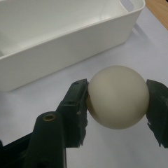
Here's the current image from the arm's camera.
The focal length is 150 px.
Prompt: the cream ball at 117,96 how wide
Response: ~3.5 centimetres

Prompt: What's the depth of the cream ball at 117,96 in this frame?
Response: ~8.7 centimetres

